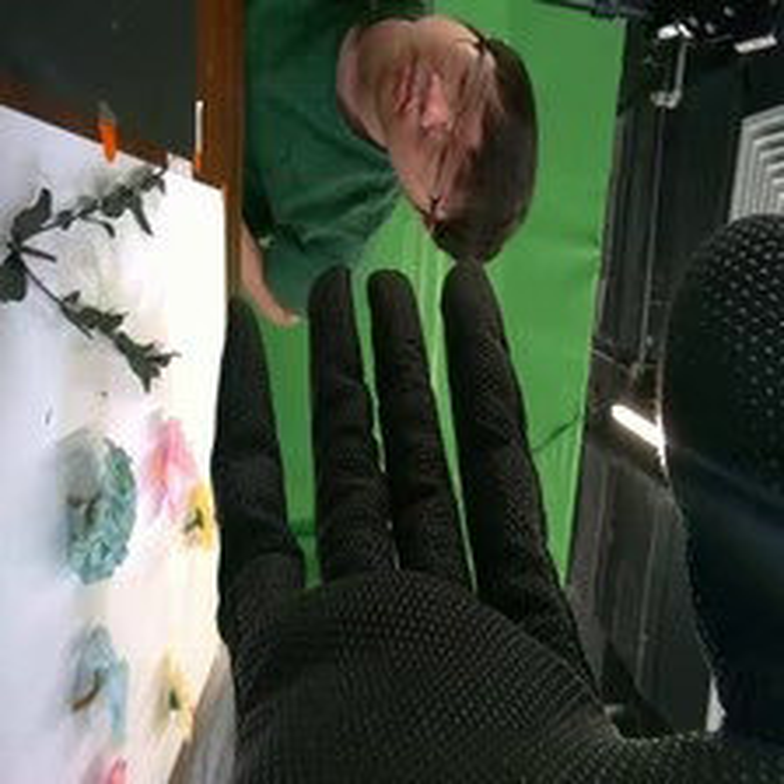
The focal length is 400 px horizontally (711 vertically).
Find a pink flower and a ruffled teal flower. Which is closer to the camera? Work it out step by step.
Pink flower: at (169, 474), depth ≈ 29.9 cm
Ruffled teal flower: at (103, 484), depth ≈ 22.1 cm
Depths: 22.1 < 29.9
Closer: ruffled teal flower
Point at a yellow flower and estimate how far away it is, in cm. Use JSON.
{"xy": [201, 523], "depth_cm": 37.3}
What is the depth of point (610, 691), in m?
2.466
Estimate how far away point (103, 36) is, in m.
0.229
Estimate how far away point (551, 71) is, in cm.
137.1
